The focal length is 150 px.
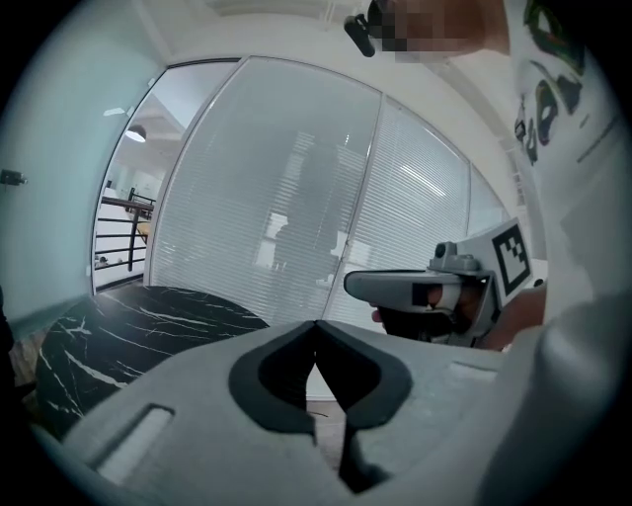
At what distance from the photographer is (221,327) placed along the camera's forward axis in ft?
1.567

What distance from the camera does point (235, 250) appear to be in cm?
71.2

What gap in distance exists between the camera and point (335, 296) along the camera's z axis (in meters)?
0.808

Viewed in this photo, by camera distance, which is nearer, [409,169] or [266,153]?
[266,153]

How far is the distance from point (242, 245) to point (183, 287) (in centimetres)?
44.4

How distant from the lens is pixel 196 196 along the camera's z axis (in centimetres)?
65.4

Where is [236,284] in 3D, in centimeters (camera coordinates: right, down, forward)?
(-41.7, 17.4, 72.2)

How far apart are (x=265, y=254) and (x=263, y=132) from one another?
2.253 feet

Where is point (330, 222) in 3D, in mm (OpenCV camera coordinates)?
(76, -150, 780)

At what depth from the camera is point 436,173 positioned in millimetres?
902

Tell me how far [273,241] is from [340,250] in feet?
1.170

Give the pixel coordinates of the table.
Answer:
(128,316)

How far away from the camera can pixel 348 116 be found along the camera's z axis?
29.79 inches

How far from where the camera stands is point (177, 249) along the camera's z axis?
0.655 m

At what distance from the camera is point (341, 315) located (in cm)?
82.2

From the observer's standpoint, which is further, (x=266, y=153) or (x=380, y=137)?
(x=380, y=137)

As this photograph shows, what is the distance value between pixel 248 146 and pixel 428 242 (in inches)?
50.66

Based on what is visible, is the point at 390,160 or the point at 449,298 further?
the point at 390,160
